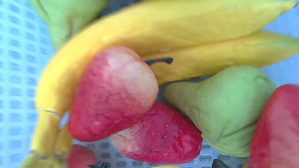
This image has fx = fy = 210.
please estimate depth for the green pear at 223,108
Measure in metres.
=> ~0.132 metres
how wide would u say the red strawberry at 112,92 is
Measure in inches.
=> ~1.8 inches
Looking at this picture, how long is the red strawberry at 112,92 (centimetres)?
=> ~6.9 centimetres
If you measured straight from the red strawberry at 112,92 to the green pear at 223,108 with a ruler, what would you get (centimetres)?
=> ~6.9 centimetres
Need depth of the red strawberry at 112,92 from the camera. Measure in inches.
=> ~4.9 inches
